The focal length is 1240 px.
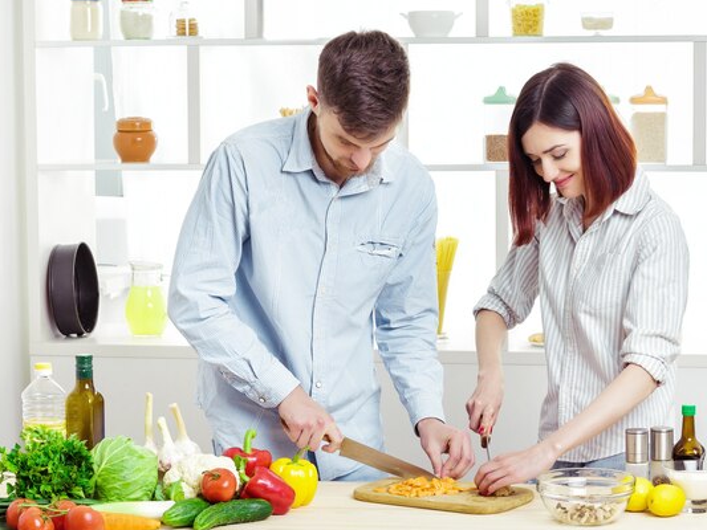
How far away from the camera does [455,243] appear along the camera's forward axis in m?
3.82

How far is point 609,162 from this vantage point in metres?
2.49

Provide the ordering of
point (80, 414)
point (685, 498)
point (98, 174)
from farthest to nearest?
point (98, 174)
point (80, 414)
point (685, 498)

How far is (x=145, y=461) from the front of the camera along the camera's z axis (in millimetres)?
2177

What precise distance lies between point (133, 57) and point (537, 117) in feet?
7.07

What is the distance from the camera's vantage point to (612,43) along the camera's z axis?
3925 millimetres

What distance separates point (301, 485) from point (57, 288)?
198 centimetres

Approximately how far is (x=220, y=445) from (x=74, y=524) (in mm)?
618

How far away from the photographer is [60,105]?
13.6 ft

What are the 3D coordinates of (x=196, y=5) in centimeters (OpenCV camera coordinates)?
(-53, -89, 423)

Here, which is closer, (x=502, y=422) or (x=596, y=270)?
(x=596, y=270)

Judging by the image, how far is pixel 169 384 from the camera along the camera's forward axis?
3900 millimetres

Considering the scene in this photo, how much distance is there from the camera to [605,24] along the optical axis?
3.80m

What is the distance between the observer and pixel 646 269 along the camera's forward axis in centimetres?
244

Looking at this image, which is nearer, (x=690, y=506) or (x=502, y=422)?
(x=690, y=506)

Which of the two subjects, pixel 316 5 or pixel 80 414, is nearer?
pixel 80 414

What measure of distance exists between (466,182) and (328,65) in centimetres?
201

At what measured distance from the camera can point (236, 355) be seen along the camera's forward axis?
241 centimetres

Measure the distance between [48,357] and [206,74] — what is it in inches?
43.1

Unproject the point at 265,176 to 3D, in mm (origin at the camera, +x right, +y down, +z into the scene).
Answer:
(-177, -179, 2507)

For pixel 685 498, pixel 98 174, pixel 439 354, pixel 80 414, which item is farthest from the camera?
pixel 98 174

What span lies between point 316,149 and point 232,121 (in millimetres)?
1756

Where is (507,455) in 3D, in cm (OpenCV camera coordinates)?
(29, 36, 232)
